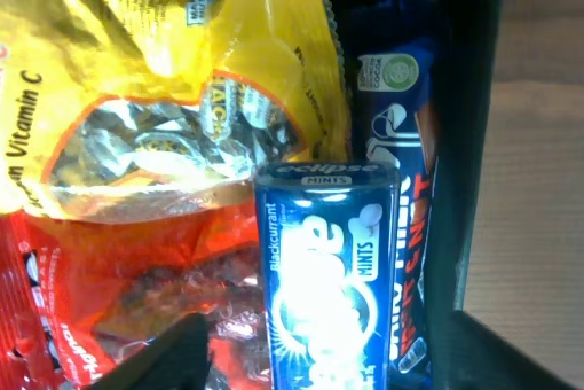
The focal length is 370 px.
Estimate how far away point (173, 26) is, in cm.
10.9
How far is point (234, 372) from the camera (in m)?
0.138
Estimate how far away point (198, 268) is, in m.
0.145
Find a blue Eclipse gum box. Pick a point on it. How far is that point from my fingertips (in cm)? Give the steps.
Where the fingertips would meet: at (319, 341), depth ~ 9.5 cm
Blue Eclipse gum box: at (325, 202), depth ~ 10.0 cm
Ahead = object depth - fingertip depth = 10.0 - 9.5 = 0.5 cm
Right of the fingertips ~ 0.2 cm
Down from the fingertips ~ -3.5 cm
Total distance = sqrt(ahead**2 + right**2 + down**2) = sqrt(0.5**2 + 0.2**2 + (-3.5)**2) = 3.5 cm
